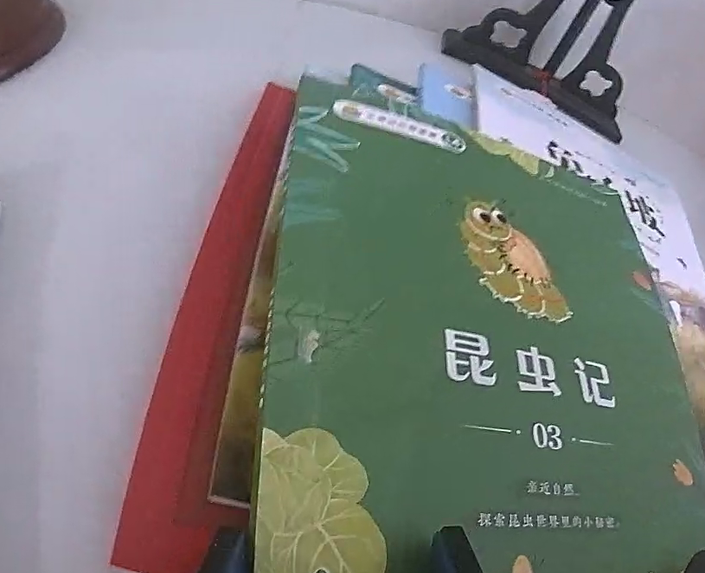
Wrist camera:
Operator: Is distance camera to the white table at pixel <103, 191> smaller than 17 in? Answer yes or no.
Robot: yes
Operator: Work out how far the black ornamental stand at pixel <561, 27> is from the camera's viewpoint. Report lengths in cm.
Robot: 35.0 cm
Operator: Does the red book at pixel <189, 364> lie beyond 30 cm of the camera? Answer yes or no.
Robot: no
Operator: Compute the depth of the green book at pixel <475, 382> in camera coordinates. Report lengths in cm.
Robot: 14.8 cm
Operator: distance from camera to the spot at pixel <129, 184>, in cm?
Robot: 19.2 cm
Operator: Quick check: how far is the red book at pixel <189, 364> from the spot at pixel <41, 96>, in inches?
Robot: 6.6 in
